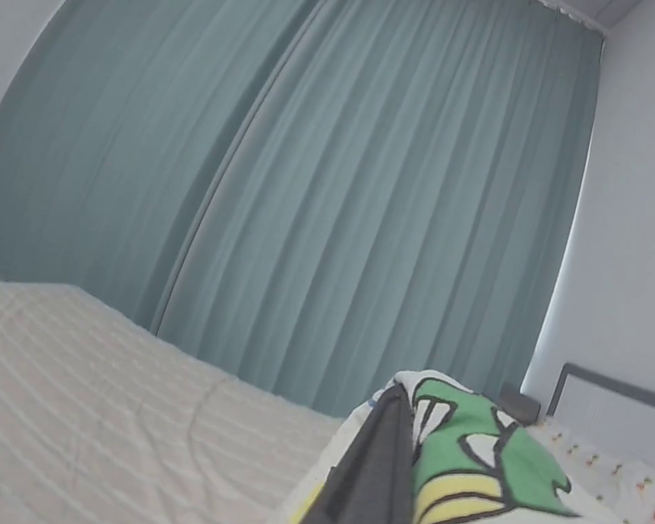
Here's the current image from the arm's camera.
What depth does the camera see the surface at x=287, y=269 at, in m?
1.57 meters.
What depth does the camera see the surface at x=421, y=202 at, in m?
1.54 meters.
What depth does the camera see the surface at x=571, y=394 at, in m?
1.09 meters.
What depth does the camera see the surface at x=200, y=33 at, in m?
1.64 meters.
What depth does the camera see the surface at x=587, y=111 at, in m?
1.51 meters.
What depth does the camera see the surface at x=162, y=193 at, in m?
1.62 meters.
